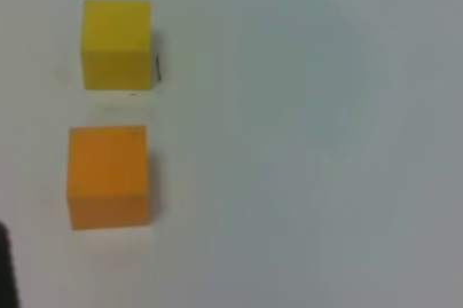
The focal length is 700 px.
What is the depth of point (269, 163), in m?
0.42
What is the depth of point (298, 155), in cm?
42.5
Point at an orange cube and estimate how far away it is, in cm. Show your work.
Location: (107, 165)
Opposite edges: (105, 128), (109, 227)
Size in pixels = √((109 − 105)² + (227 − 128)²) = 99 px
True size ≈ 5.4 cm
Distance = focal length × true size / size in pixels = 700 × 5.4 / 99 = 38.2 cm
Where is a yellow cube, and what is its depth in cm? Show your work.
Location: (116, 25)
Opposite edges: (116, 0), (116, 89)
Size in pixels = 89 − 0 = 89 px
True size ≈ 5.5 cm
Distance = focal length × true size / size in pixels = 700 × 5.5 / 89 = 43.3 cm
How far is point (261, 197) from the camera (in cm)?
40.4
